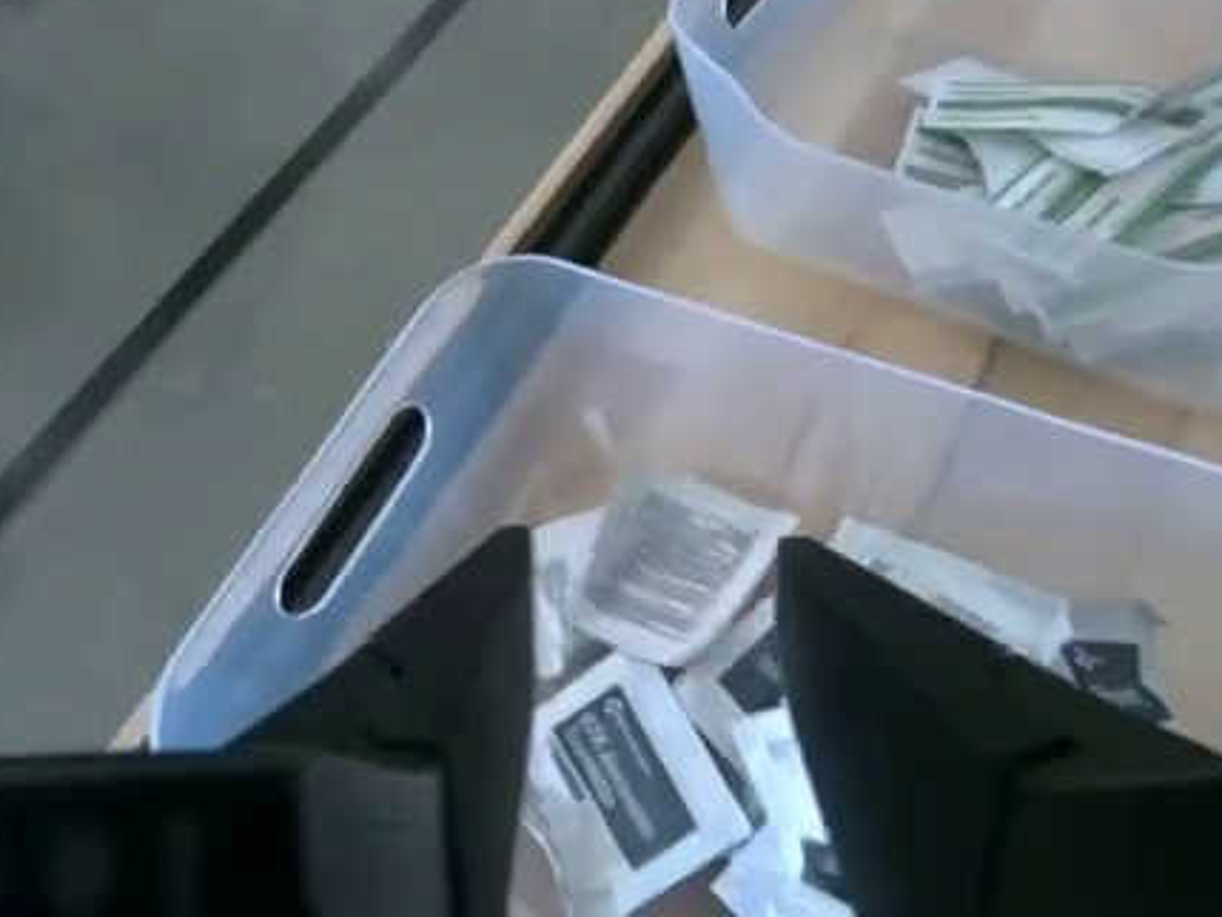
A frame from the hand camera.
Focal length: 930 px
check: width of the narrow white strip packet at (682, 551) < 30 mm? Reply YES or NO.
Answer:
NO
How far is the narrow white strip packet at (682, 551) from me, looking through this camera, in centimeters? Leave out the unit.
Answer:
25.0
